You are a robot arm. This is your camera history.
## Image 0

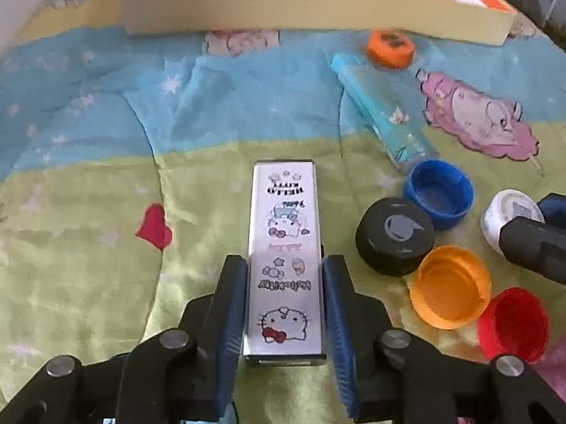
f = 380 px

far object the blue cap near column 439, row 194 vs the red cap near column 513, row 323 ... the blue cap
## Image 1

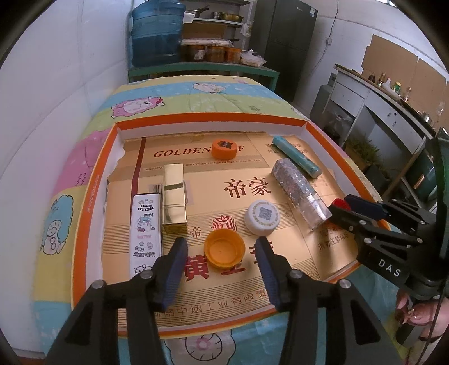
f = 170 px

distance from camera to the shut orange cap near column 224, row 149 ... 19 cm
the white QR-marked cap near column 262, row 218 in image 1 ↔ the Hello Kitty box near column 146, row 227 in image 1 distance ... 9 cm
